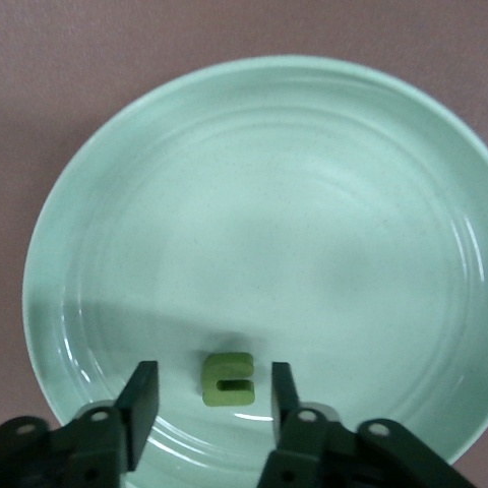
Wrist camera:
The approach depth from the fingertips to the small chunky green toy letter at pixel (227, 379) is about 1.1 cm.
